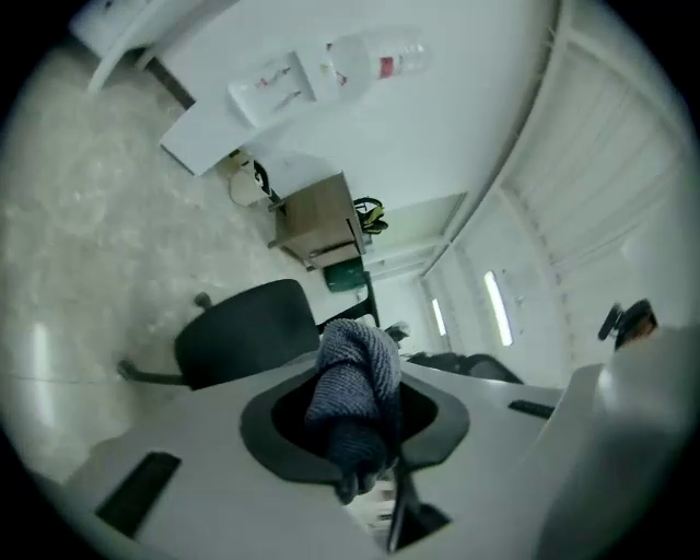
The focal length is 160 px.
Could you estimate how far point x=341, y=205 is from the camera, in m? Round it. Digits only.
1.2
Say which is more distant from the camera: point x=364, y=217 or point x=245, y=167.
point x=364, y=217
What's the depth to point x=314, y=290, in m? Round it. Digits only.
2.1
Can you tell how much farther the camera is from point x=287, y=206 than from point x=244, y=288, in m? Round it. Digits only.
0.4
